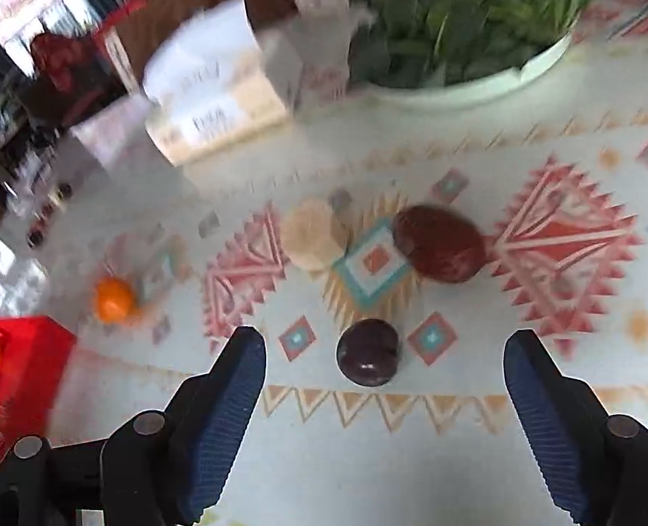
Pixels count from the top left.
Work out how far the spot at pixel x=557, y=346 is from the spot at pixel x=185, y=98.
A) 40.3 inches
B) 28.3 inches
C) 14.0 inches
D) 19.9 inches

C

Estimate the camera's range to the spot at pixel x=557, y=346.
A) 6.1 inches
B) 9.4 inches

A

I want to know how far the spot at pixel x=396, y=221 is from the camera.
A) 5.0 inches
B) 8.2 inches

B

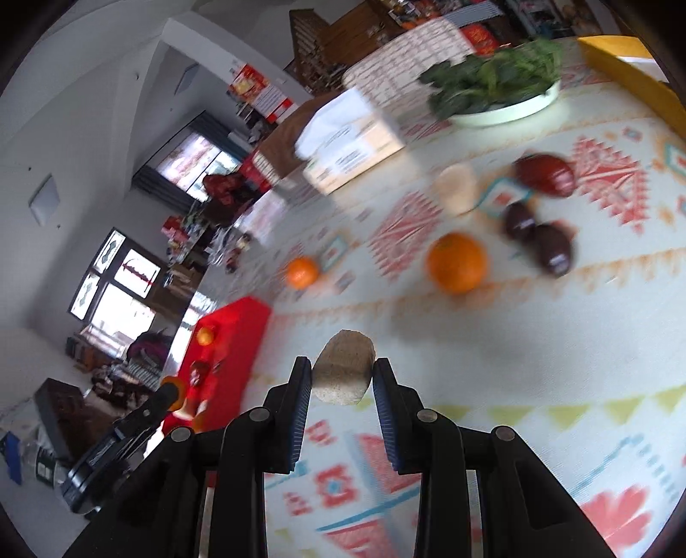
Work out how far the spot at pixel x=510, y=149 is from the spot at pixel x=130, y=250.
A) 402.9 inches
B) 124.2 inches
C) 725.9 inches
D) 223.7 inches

D

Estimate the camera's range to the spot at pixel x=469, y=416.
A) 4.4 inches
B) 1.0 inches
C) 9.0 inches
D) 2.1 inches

A

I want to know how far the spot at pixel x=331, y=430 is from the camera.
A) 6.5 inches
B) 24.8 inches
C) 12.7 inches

A

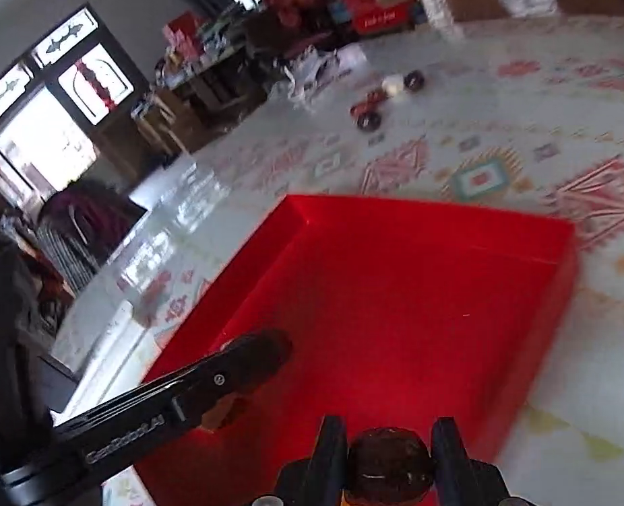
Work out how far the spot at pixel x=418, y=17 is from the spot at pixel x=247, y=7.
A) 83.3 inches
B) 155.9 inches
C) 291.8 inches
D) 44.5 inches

A

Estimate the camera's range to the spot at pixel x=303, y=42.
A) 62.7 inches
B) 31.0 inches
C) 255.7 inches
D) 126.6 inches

D

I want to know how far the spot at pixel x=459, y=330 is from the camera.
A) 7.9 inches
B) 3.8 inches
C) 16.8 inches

A

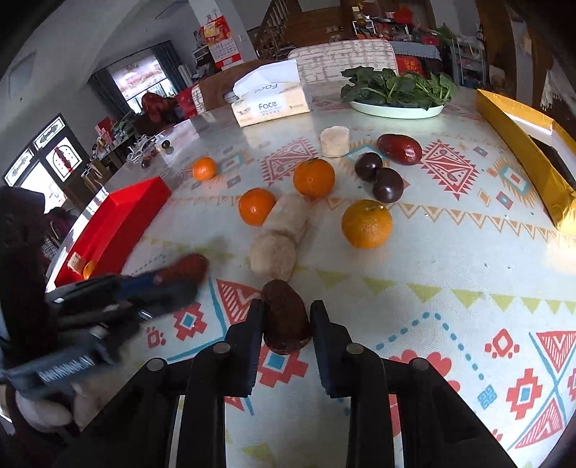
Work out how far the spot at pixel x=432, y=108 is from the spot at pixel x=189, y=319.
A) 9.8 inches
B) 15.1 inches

B

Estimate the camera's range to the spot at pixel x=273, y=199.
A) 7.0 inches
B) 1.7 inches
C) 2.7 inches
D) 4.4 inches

A

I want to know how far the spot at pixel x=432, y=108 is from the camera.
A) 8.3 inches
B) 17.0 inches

A

